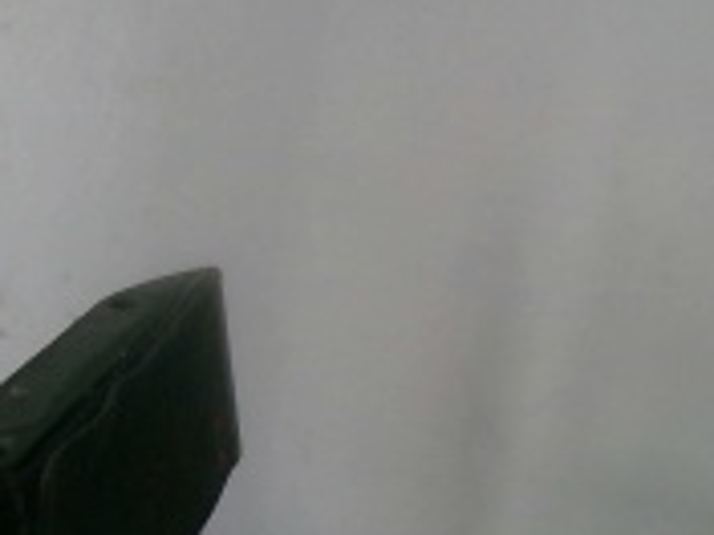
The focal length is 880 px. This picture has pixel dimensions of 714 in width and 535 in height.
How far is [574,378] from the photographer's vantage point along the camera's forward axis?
0.24 m

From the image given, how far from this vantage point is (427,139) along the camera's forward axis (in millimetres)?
233

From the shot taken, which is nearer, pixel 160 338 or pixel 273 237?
pixel 160 338

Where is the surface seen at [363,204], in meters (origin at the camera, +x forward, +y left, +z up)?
(0.238, -0.002, 0.017)

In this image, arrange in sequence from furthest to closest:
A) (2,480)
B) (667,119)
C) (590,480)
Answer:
(590,480), (667,119), (2,480)

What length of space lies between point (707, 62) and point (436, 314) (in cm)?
9.9

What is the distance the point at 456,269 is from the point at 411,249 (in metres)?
0.01

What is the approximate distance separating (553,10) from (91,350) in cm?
17.6

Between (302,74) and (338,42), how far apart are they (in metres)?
0.01

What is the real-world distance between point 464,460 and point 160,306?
0.18 metres

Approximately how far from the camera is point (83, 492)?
0.07 meters

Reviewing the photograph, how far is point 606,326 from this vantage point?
9.27 inches

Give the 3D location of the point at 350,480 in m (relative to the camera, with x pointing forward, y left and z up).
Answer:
(0.253, 0.001, -0.060)

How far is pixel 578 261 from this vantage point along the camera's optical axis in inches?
9.18

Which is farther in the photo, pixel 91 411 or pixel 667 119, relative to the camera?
pixel 667 119

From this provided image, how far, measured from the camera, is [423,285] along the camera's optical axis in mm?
240

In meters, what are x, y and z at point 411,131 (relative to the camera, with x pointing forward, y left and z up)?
(0.233, -0.015, 0.036)

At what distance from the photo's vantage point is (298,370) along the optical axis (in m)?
0.25

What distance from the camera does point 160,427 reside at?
8.1cm

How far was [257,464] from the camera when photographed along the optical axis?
256mm

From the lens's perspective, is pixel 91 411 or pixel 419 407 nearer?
pixel 91 411

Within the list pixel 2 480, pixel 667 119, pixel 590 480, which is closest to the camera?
pixel 2 480

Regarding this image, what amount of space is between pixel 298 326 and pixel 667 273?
10.2 centimetres
